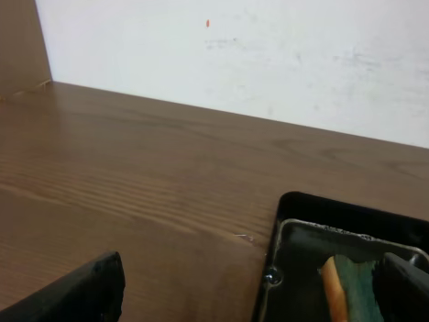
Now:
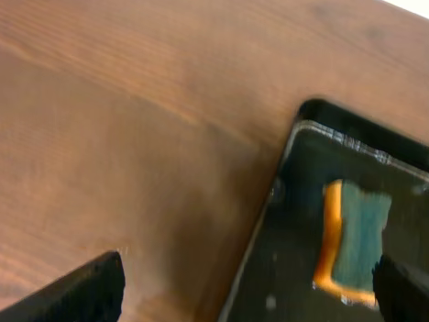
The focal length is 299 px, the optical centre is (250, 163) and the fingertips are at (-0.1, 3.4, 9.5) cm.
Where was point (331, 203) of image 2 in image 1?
[328, 278]
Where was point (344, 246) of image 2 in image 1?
[352, 313]
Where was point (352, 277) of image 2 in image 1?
out of view
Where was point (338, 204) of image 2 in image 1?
[335, 276]
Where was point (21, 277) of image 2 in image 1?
out of view
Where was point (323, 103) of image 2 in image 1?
[296, 193]
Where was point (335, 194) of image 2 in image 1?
[329, 269]
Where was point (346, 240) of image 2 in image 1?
[352, 306]
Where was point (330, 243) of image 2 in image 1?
[339, 315]
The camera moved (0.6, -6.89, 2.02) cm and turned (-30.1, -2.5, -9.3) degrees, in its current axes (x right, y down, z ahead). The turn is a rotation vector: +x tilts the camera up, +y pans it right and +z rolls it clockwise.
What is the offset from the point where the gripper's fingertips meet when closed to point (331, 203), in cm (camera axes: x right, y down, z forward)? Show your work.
In image 1: (328, 278)
Lens distortion: small
With the camera's turn undone = (328, 278) rotated by (30.1, 2.5, 9.3) degrees = (331, 128)
Shift in y = 128 - 203 = -75 px
Pixels from centre = 128 - 163 = -35 px
Depth = (focal length * move down - pixels from centre * move ahead) / shift = (299 * (-6.89) - (-35) * 2.02) / (-75) = (-2060.11 - (-70.7)) / (-75) = -1989.41 / (-75) = 26.5 cm
Right of the camera = (x - centre x) * depth / focal length = (331 - 250) * 26.5 / 299 = 7.2 cm
Down from the camera = (y - centre y) * depth / focal length = (203 - 163) * 26.5 / 299 = 3.5 cm
From the fingertips = (right, down, depth) - fingertips = (7.2, 3.5, 26.5) - (-0.1, 3.4, 9.5) = (7.3, 0.1, 17.0) cm
Between the fingers? no
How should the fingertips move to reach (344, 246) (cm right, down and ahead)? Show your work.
In image 1: (352, 313)
Lens distortion: small
With the camera's turn undone = (352, 313) rotated by (30.1, 2.5, 9.3) degrees = (343, 160)
Shift in y = 160 - 246 = -86 px
Pixels from centre = 160 - 163 = -3 px
Depth = (focal length * move down - pixels from centre * move ahead) / shift = (299 * (-6.89) - (-3) * 2.02) / (-86) = (-2060.11 - (-6.06)) / (-86) = -2054.05 / (-86) = 23.9 cm
Right of the camera = (x - centre x) * depth / focal length = (344 - 250) * 23.9 / 299 = 7.5 cm
Down from the camera = (y - centre y) * depth / focal length = (246 - 163) * 23.9 / 299 = 6.6 cm
From the fingertips = (right, down, depth) - fingertips = (7.5, 6.6, 23.9) - (-0.1, 3.4, 9.5) = (7.6, 3.2, 14.4) cm
Between the fingers? no
